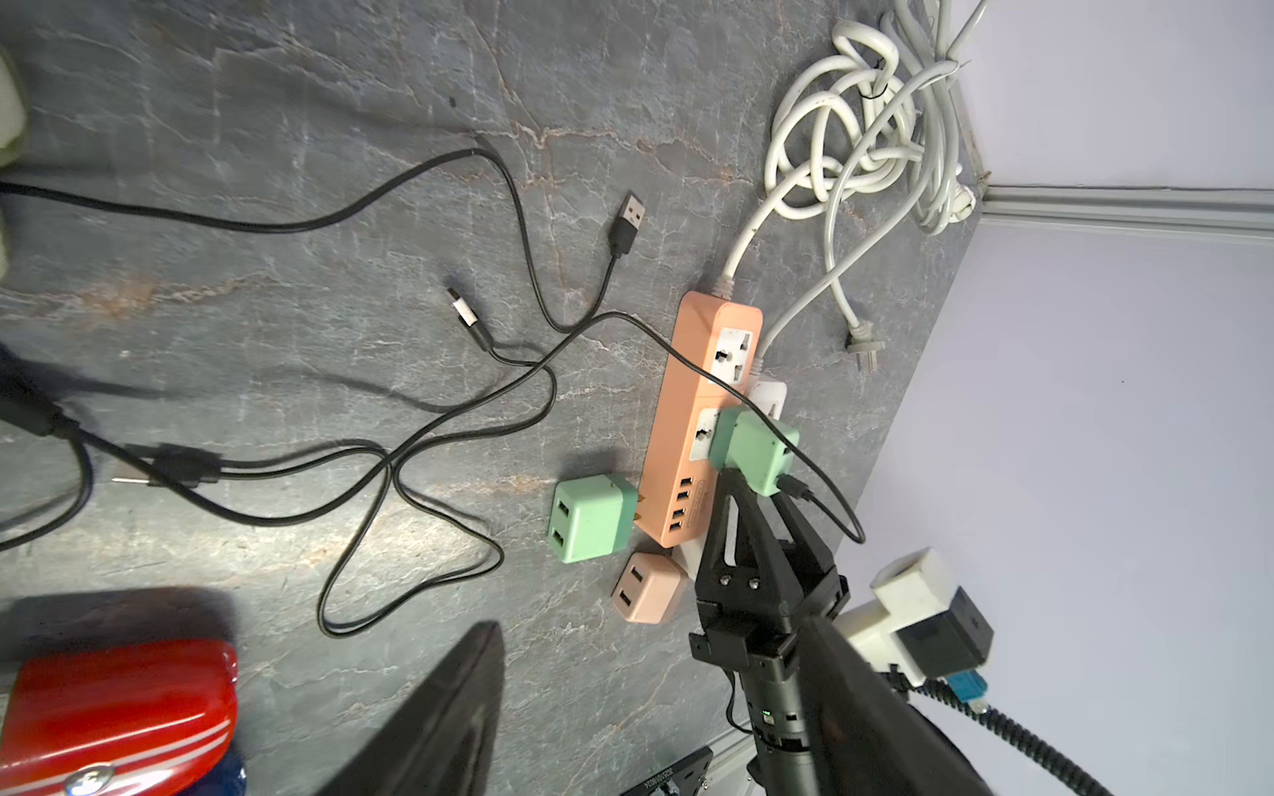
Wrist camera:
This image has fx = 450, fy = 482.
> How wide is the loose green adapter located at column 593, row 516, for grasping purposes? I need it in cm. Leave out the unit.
5.2
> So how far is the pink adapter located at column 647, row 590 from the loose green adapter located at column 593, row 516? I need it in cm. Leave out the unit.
9.2
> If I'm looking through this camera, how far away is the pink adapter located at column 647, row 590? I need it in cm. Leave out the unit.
31.6
